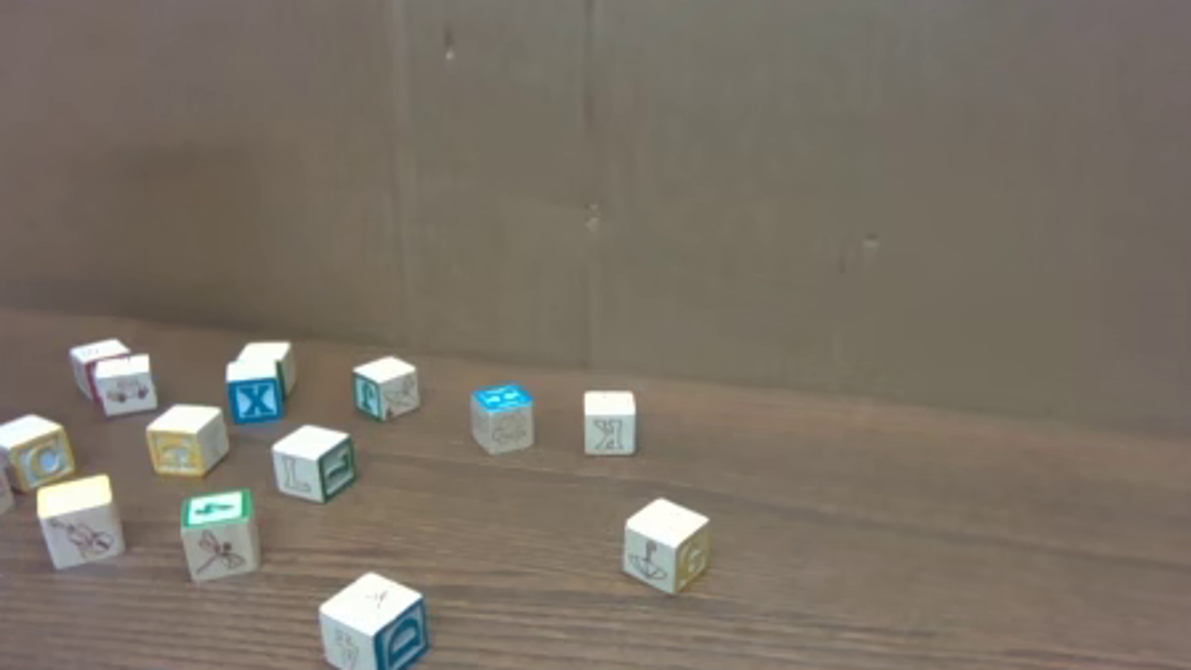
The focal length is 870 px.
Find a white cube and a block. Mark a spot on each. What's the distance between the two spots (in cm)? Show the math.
White cube: pixel (663, 530), depth ~ 40.6 cm
Block: pixel (373, 623), depth ~ 34.1 cm
Offset across the image ~ 12.0 cm
Depth offset = 40.6 - 34.1 = 6.5 cm
Total distance = sqrt(offset across the image**2 + depth offset**2) = sqrt(12.0**2 + 6.5**2) = 13.6 cm
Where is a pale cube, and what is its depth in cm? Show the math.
Position in the image: (219, 527)
Edge pixels: (212, 493), (226, 574)
Size in the image = sqrt((226 - 212)**2 + (574 - 493)**2) = 82 px
Physical size ~ 3.9 cm
Distance = focal length * physical size / size in the image = 870 * 3.9 / 82 = 41.4 cm
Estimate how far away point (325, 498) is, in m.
0.474
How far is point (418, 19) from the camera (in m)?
0.580
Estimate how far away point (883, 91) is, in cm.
53.9
